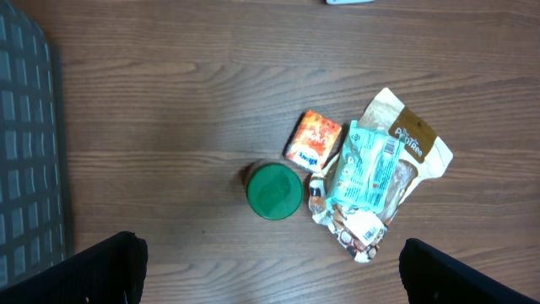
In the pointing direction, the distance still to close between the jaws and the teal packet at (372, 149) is 0.266 m.
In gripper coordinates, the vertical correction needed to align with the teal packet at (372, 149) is 0.087 m down.
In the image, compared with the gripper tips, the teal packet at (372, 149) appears higher.
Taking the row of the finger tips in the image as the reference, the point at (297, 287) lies below it.
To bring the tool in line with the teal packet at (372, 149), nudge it right.
